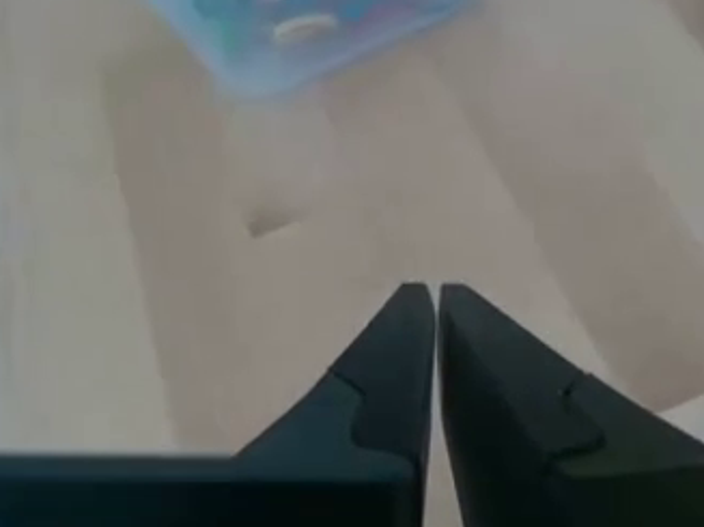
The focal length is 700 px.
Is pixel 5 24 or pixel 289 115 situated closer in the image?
pixel 289 115

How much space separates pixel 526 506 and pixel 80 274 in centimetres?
25.1

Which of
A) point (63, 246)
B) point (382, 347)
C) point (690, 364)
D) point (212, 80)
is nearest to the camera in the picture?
point (382, 347)

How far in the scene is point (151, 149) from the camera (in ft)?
1.00

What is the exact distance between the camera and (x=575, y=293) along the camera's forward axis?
233mm

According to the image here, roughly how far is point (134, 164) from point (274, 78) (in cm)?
7.2

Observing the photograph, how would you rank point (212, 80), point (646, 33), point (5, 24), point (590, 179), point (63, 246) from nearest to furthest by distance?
point (590, 179), point (646, 33), point (63, 246), point (212, 80), point (5, 24)

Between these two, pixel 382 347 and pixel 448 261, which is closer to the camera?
pixel 382 347

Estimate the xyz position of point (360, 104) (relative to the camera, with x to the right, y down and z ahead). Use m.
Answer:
(0.004, -0.067, 0.288)

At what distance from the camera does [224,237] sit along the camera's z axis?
276 millimetres

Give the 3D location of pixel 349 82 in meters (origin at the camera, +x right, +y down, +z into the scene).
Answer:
(-0.001, -0.077, 0.295)

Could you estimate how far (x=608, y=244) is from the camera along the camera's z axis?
237 mm

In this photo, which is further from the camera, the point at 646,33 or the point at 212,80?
the point at 212,80

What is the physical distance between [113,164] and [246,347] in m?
0.11

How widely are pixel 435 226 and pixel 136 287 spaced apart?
119 millimetres

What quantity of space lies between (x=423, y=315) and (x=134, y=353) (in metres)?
0.19

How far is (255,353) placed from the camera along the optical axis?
25.2cm

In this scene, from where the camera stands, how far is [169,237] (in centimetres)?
28.3

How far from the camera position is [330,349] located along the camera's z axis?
246 mm

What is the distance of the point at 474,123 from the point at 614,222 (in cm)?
6.6

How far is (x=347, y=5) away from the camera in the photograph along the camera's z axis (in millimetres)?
279

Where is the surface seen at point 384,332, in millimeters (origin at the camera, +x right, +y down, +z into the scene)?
(4, 9, 90)

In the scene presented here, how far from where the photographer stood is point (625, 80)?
0.861 ft
